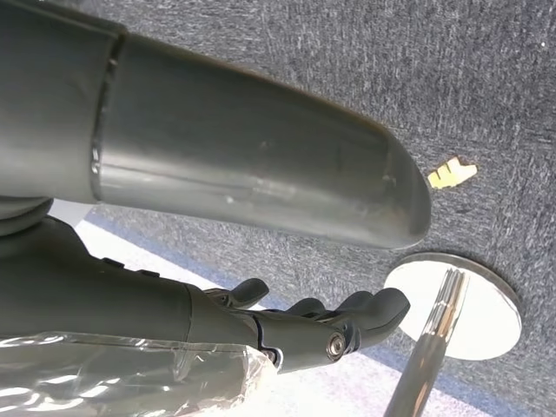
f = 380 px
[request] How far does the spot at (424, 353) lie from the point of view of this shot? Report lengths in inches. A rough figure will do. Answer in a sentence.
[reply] From where the picture was taken, the spot at (424, 353) is about 27 in away.
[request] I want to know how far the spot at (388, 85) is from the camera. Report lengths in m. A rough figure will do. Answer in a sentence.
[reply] In camera coordinates, the spot at (388, 85) has a depth of 0.62 m.
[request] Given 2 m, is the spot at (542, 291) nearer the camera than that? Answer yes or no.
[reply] Yes
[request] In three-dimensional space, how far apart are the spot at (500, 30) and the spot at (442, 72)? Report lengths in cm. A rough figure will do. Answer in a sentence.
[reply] The straight-line distance between the spot at (500, 30) and the spot at (442, 72) is 9 cm.
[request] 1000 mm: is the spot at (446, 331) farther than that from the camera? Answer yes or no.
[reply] No
